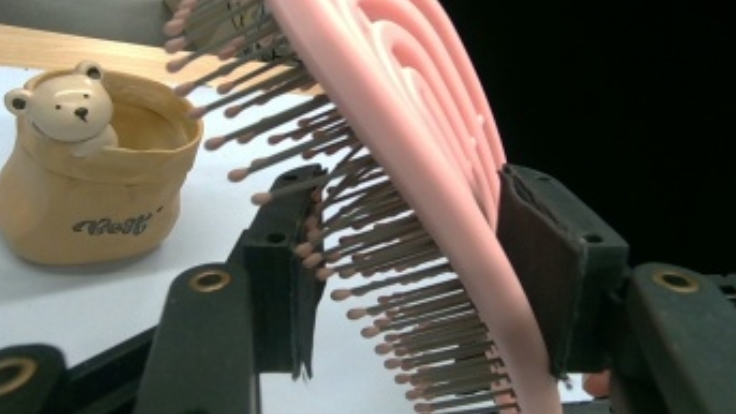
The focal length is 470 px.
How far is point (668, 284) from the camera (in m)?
0.07
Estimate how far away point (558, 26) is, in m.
1.16
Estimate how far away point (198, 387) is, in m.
0.05
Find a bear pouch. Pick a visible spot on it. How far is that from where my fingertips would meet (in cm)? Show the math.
Where the fingertips would meet: pixel (403, 207), depth ≈ 11.4 cm
Bear pouch: pixel (91, 176), depth ≈ 20.0 cm
Forward = object depth − fingertip depth = 20.0 − 11.4 = 8.6 cm
Right of the fingertips ≈ -12.7 cm
Down from the fingertips ≈ -0.7 cm
Straight-line distance = √(forward² + right² + down²) = √(8.6² + (-12.7)² + (-0.7)²) = 15.4 cm
